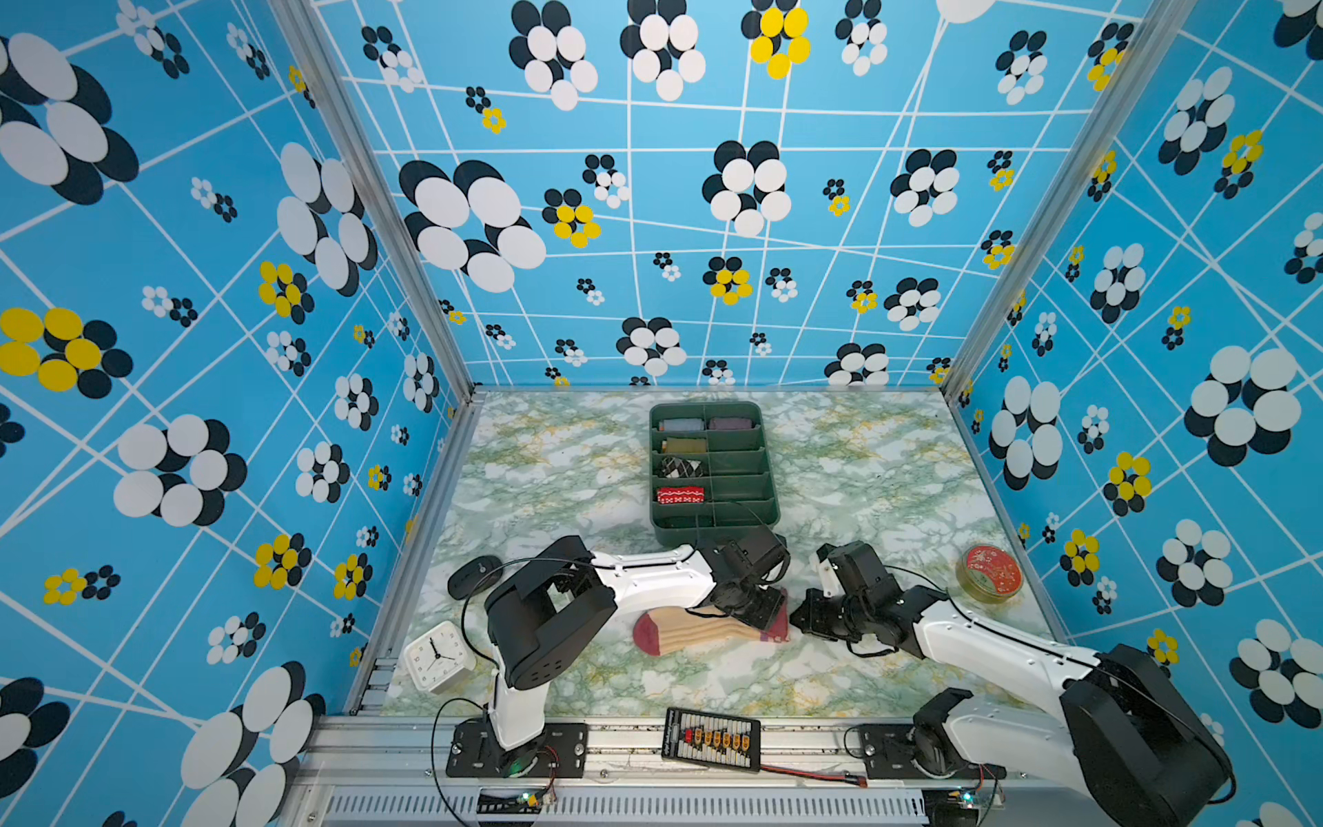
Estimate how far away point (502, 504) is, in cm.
102.8
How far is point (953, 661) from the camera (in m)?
0.580
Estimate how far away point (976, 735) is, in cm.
62.4
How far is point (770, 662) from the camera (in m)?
0.836
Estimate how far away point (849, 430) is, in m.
1.148
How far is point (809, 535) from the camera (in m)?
0.979
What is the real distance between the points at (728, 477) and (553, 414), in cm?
45.0
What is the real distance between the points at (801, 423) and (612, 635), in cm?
61.7
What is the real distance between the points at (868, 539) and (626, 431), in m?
0.556
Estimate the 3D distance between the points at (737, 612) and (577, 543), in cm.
34.5
